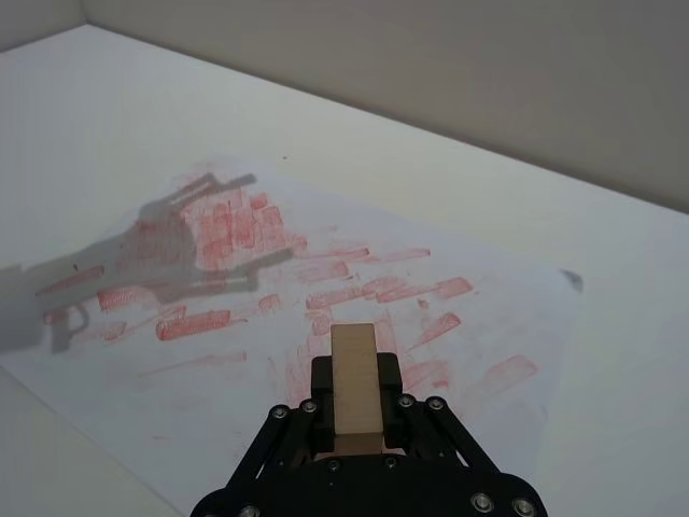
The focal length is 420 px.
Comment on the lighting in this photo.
The lighting is somewhat dim, with a distinct shadow cast on the left.
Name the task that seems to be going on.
Marking paper with a held block
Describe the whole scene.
A black robotic gripper holds a tan, wooden-looking block over a sheet of white paper covered in red smudges and streaks. The paper lies on a white surface with plain, pale walls behind it. A shadow of the gripper falls across the left side of the paper.
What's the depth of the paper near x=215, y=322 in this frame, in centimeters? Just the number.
23.2
